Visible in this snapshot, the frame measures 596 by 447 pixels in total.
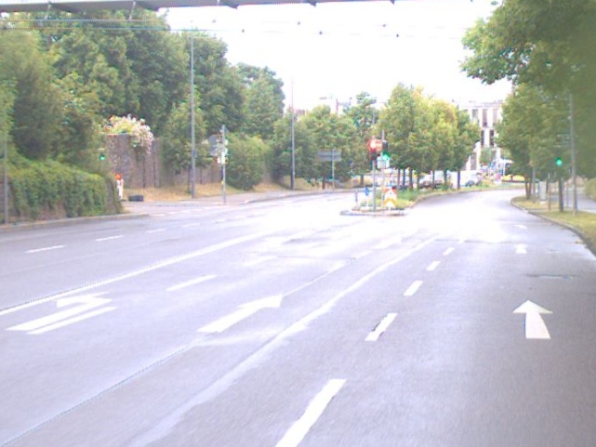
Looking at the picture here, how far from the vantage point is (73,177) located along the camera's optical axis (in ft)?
169

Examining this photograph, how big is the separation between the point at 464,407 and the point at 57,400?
2.89 metres

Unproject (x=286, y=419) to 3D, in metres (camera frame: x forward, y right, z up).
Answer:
(10.11, -0.06, -1.24)

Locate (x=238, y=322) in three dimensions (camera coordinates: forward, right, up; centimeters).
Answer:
(1703, -64, -104)

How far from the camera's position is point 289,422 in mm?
9918

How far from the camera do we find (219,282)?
24.1 m

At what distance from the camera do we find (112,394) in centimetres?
1141

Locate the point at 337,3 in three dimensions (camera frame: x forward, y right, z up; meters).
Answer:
(47.25, 1.21, 6.57)

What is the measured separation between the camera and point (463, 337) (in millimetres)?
15517

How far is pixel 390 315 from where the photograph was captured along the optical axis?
17.9 metres

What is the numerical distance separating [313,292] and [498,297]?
2676 mm

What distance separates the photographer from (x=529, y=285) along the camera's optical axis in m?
23.4

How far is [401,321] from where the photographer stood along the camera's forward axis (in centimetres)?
1729

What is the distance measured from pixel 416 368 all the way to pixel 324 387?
166cm

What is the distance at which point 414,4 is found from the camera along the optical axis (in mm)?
48085
